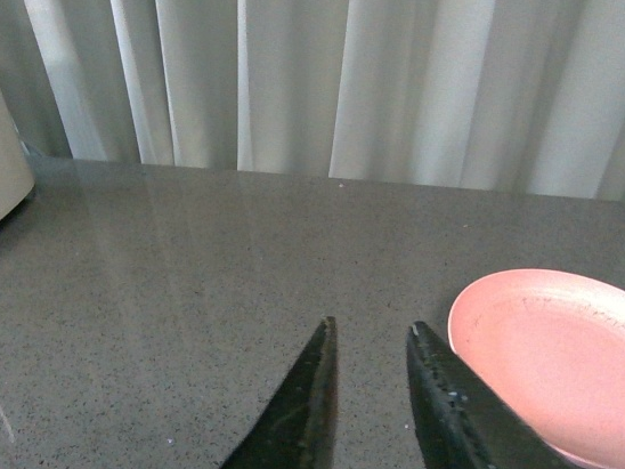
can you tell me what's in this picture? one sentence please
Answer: a dark gripper is over a speckled grey surface with a pink plate on the right, part of a pale object at the left edge and a light curtain behind.
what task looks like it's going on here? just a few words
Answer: maybe reaching for a dish
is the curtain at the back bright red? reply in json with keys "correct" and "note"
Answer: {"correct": false, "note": "the curtain is pale grey, not bright red"}
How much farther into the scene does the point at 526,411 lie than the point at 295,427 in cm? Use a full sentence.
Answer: The depth of the point at 526,411 exceeds that of the point at 295,427 by 28.7 centimetres.
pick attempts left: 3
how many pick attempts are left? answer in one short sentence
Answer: there are 3 pick attempts left.
